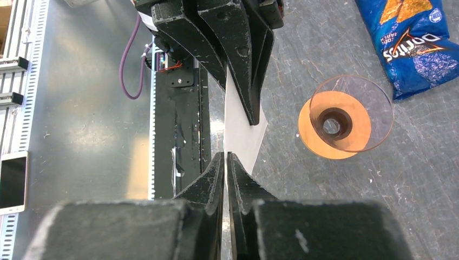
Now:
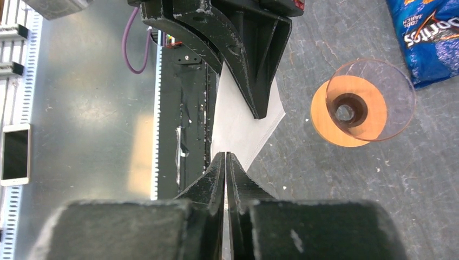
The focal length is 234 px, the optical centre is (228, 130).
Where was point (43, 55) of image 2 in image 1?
[42, 84]
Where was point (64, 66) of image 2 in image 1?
[62, 94]
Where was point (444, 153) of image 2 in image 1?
[432, 160]
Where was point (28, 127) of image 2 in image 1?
[26, 154]
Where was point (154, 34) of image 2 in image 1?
[148, 60]
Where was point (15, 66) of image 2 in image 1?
[15, 96]
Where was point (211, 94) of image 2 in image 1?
[205, 114]
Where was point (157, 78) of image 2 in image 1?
[151, 102]
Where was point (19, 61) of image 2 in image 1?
[19, 91]
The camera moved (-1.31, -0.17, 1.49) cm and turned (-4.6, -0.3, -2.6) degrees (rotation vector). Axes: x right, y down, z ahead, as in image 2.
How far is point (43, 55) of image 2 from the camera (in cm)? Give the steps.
Match in image 1: (42, 84)
Lens distortion: small
Corrected for the turn = (42, 84) rotated by (4.6, 0.3, 2.6) degrees = (43, 56)
Parallax in y = 56 − 55 = 1 px, too small to triangulate
Depth by eye ≈ 63.2 cm
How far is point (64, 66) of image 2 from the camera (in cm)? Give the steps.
Match in image 1: (62, 94)
Lens distortion: small
Corrected for the turn = (62, 94) rotated by (4.6, 0.3, 2.6) degrees = (63, 67)
Parallax in x = 63 − 64 = -1 px, too small to triangulate
Depth by eye ≈ 62.0 cm
